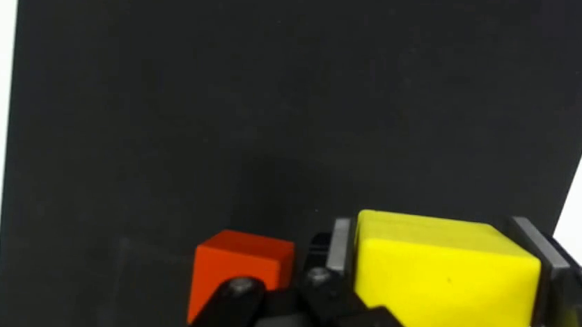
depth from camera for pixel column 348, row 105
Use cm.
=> 32.0
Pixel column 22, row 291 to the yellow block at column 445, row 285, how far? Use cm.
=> 35.6
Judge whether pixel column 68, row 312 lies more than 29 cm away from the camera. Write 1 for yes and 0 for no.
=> 1
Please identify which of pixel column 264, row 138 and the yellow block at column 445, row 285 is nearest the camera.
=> yellow block at column 445, row 285
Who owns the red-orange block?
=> Can't tell from the photo.
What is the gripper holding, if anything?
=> A yellow block.
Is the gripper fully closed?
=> No, it's partly open around an object.
